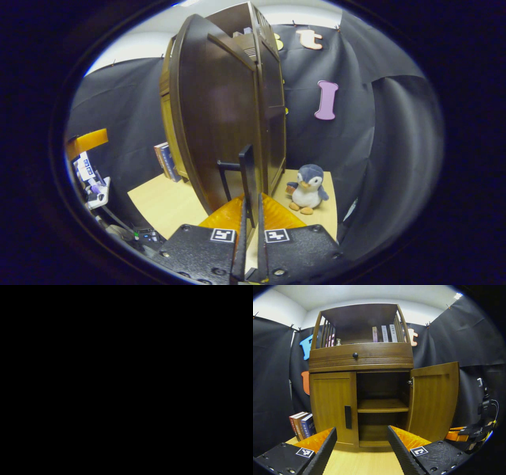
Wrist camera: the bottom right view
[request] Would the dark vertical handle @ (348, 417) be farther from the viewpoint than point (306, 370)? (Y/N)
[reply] N.
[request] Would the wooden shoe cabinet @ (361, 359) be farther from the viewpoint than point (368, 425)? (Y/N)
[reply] N.
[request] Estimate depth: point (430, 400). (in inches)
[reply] 11.7 inches.
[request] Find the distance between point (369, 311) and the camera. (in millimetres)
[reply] 557 millimetres.
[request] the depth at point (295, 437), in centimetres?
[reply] 43.4 centimetres.
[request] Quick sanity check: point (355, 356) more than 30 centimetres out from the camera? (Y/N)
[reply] Y.
